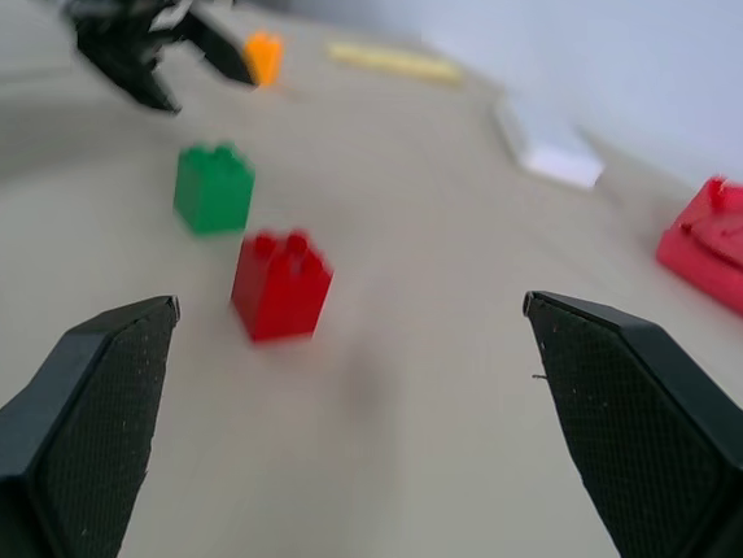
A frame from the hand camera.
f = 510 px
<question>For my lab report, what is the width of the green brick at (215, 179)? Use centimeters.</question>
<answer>About 4.3 cm</answer>
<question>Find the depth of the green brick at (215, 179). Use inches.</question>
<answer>About 10.3 in</answer>
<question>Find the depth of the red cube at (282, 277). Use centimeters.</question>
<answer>About 20.8 cm</answer>
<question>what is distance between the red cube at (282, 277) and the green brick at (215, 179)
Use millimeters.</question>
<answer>About 83 mm</answer>
